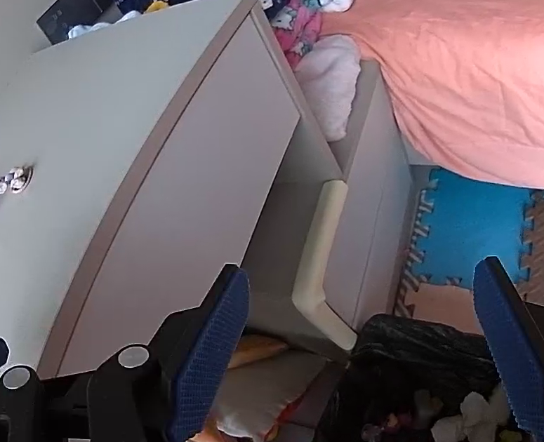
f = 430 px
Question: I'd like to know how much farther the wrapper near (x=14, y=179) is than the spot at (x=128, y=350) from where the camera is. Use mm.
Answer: 273 millimeters

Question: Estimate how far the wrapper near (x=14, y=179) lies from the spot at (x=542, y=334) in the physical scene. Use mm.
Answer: 422 millimeters

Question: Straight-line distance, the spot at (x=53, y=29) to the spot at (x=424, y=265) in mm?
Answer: 931 millimeters

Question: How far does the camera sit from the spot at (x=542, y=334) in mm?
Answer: 79 millimeters

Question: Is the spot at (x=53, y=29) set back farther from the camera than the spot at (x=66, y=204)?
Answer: yes

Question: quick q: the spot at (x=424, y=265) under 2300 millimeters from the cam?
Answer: yes

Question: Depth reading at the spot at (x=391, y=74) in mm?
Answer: 758 millimeters

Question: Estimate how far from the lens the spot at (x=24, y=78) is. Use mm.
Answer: 580 millimeters

